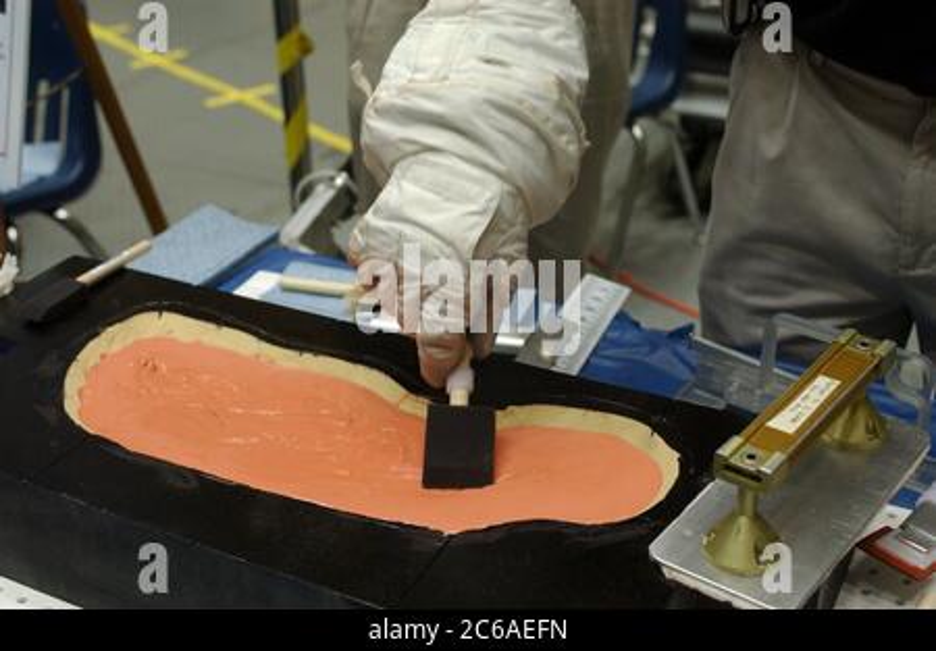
> the wooden stick at 317,285 or the orange paste nearer to camera
The orange paste is the nearer one.
> In this picture, how far from the camera is the blue cloth at 204,246?
It's about 159 cm away.
> Work out how far the orange paste at 344,441 is from the wooden stick at 317,285.
Around 30 cm, point to point.
> depth of the black foam applicator at 458,439
Somewhere near 120 cm.
> quick q: the spot at pixel 575,227 farther from cam than the spot at pixel 916,82? (yes/no)
Yes.
